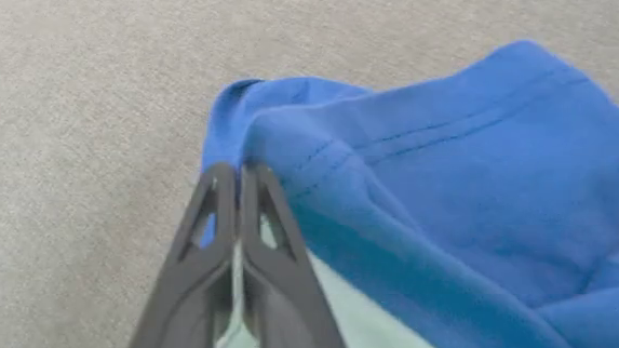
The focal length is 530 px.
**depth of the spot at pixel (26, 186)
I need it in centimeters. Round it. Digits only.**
30

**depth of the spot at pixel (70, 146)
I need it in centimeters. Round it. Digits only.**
30

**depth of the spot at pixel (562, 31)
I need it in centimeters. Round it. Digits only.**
27

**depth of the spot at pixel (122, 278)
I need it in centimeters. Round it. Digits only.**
27

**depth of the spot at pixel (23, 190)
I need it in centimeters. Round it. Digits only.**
30

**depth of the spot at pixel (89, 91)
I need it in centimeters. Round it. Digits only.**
31

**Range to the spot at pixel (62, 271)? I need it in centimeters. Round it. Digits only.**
28

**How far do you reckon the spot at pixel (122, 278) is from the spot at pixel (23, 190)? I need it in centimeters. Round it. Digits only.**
9

